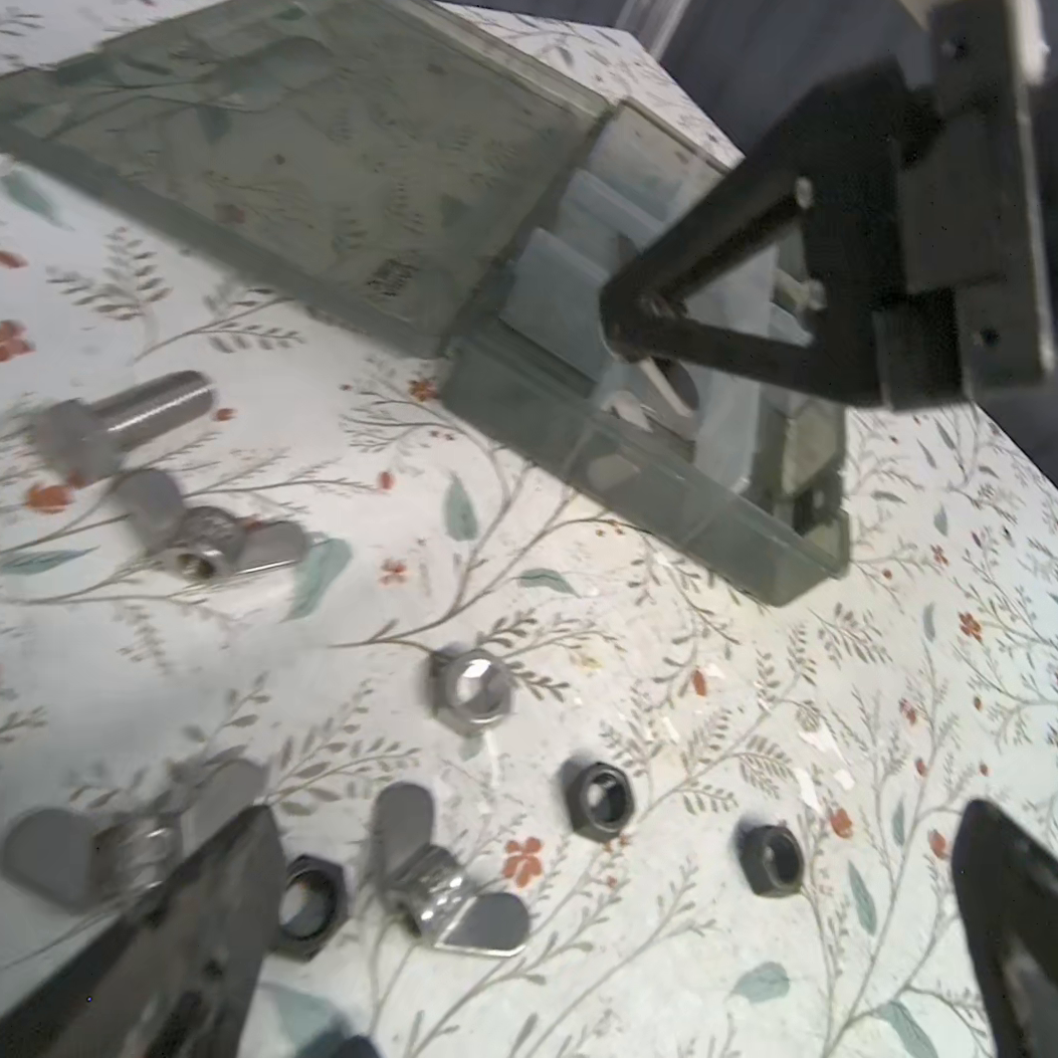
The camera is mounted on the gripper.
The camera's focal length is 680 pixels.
Prompt: When pixel columns are numbered from the left, which object has the smaller column index, the silver bolt at column 83, row 436 or the small silver nut at column 471, row 678?
Response: The silver bolt

Prompt: A horizontal scan of the image sees the silver bolt at column 83, row 436 before the small silver nut at column 471, row 678. At which edge, left or right, does the scan finish?
Response: Right

